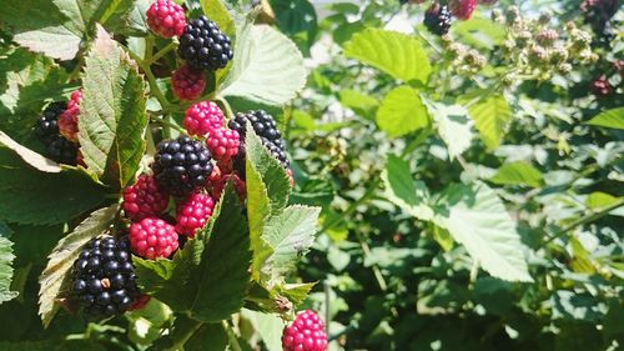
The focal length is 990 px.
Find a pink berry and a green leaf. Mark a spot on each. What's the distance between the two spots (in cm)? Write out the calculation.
Pink berry: at (70, 116), depth ≈ 31.0 cm
Green leaf: at (111, 113), depth ≈ 30.0 cm
Gap in the image plane ≈ 1.5 cm
Depth gap = 31.0 - 30.0 = 1.0 cm
Straight-line distance = √(gap in the image plane² + depth gap²) = √(1.5² + 1.0²) = 1.8 cm
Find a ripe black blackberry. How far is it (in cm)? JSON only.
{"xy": [104, 277], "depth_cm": 28.7}
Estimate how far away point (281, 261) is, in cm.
31.4
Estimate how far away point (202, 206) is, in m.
0.304
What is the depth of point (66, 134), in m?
0.309
